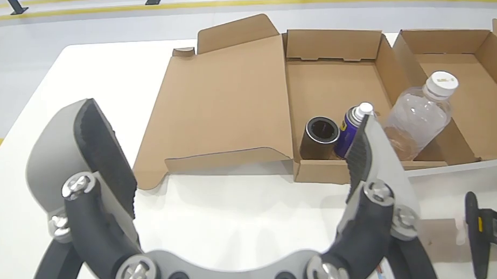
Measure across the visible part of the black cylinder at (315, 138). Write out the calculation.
Physical size ≈ 4.5 cm
Opposite edges: (303, 135), (334, 144)
Size in pixels = sqrt((334 - 303)^2 + (144 - 135)^2) = 32 px
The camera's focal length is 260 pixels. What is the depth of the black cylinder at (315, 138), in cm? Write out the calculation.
Distance = focal length * physical size / size in pixels = 260 * 4.5 / 32 = 36.6 cm
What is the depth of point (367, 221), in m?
0.074
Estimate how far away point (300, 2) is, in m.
2.330
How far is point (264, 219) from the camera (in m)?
0.379
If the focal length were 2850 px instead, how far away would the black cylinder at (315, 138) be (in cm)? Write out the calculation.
Distance = focal length * physical size / size in pixels = 2850 * 4.5 / 32 = 400.8 cm
